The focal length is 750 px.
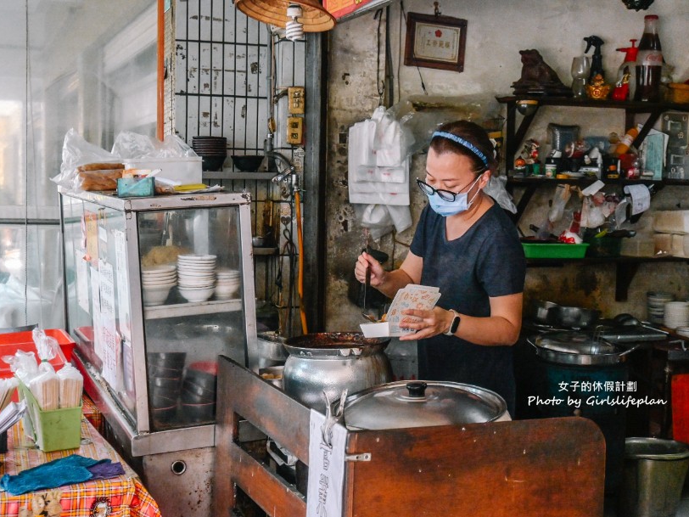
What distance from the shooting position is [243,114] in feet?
15.8

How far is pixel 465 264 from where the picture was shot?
274 cm

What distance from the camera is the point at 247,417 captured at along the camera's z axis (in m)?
2.29

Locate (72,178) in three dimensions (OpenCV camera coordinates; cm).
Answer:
(-118, -35, 325)

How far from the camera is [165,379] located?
8.23 feet

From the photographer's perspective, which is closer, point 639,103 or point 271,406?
point 271,406

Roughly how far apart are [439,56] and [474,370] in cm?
277

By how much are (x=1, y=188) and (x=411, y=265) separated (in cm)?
299

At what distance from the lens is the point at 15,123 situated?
4757 mm

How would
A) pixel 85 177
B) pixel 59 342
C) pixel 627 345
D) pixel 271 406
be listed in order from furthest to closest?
pixel 627 345, pixel 59 342, pixel 85 177, pixel 271 406

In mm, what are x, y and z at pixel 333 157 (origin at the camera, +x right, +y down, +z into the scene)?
(-68, -648, 4828)

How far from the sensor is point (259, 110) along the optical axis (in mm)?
4847

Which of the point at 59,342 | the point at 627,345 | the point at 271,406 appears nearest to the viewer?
the point at 271,406

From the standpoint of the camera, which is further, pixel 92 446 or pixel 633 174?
pixel 633 174

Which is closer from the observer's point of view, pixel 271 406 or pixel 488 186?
pixel 271 406

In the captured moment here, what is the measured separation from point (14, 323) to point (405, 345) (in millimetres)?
2572

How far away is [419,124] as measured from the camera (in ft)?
15.4

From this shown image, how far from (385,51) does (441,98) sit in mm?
485

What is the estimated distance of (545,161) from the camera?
521 cm

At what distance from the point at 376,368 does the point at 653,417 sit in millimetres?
3147

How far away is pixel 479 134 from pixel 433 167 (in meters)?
0.20

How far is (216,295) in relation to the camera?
101 inches

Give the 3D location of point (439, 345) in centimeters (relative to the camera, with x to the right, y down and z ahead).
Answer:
(36, 33, 287)
